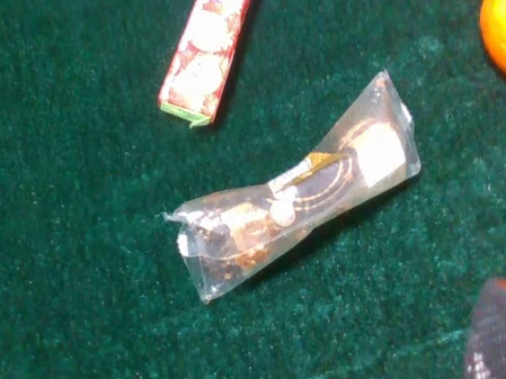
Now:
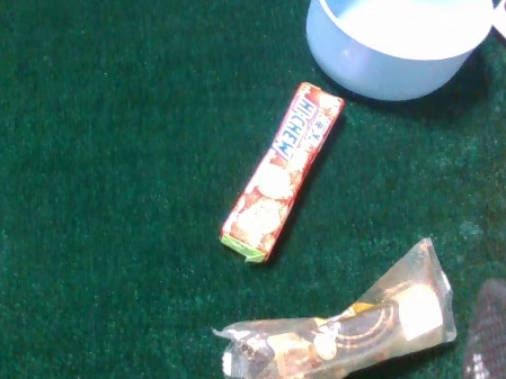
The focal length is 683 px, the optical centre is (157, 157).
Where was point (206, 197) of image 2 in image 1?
[138, 59]
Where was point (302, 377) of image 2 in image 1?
[262, 247]
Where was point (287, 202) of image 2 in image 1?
[228, 53]
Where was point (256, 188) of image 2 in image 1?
[190, 43]
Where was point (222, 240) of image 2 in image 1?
[161, 107]
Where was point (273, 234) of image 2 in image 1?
[216, 93]
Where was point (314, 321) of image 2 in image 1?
[269, 187]
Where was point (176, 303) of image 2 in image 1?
[121, 185]
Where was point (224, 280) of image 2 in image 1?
[170, 151]
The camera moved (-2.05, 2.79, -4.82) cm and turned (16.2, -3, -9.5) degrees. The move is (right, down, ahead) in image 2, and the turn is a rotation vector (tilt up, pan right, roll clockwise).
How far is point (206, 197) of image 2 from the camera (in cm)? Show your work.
Match in image 1: (138, 59)
Lens distortion: small
Without the rotation = (138, 59) rotated by (-16.2, 3, 9.5) degrees = (174, 254)
Disparity in y = 254 - 197 = 57 px
Pixels from centre = 254 - 157 = 97 px
Depth = (focal length * move down - pixels from centre * move ahead) / disparity = (683 * 2.79 - 97 * (-4.82)) / 57 = (1905.57 - (-467.54)) / 57 = 2373.11 / 57 = 41.6 cm
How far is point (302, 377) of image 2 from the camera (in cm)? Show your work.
Match in image 1: (262, 247)
Lens distortion: small
Without the rotation = (262, 247) rotated by (-16.2, 3, 9.5) degrees = (275, 480)
Disparity in y = 480 - 377 = 103 px
Pixels from centre = 480 - 157 = 323 px
Depth = (focal length * move down - pixels from centre * move ahead) / disparity = (683 * 2.79 - 323 * (-4.82)) / 103 = (1905.57 - (-1556.86)) / 103 = 3462.43 / 103 = 33.6 cm
